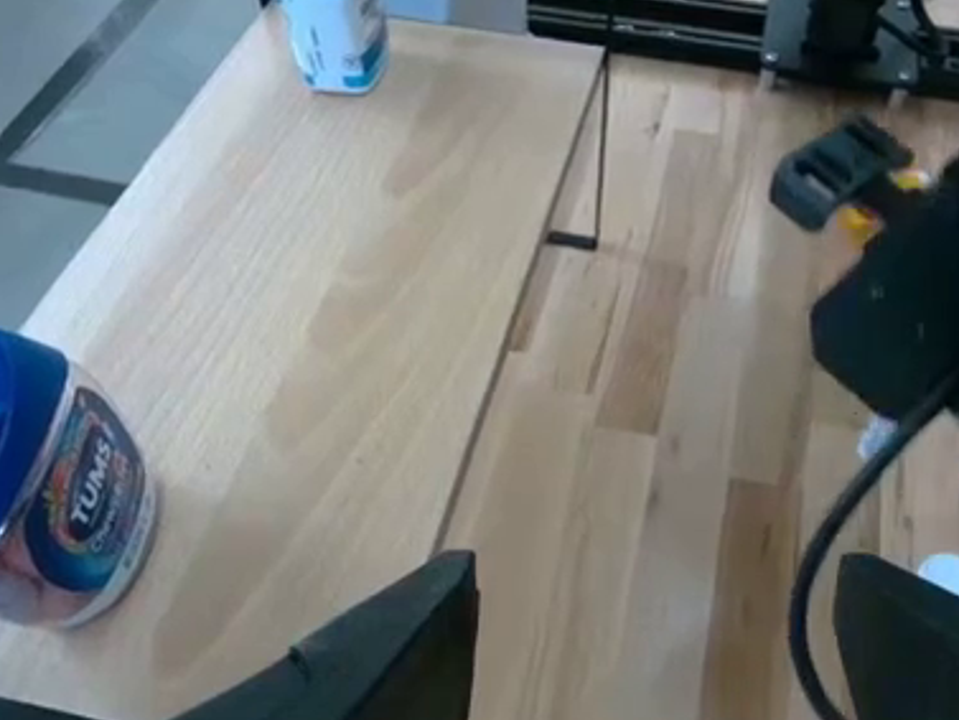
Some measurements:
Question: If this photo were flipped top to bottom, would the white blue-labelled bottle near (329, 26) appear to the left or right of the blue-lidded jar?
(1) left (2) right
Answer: 2

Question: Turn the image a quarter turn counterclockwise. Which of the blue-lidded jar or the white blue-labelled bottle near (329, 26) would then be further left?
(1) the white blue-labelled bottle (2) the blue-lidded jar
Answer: 1

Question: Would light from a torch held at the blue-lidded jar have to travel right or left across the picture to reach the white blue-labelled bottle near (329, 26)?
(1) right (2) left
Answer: 1

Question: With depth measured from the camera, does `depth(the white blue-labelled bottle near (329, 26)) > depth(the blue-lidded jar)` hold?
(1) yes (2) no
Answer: 1

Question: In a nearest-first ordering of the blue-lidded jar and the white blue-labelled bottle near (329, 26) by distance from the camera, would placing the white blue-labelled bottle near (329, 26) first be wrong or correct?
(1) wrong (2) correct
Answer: 1

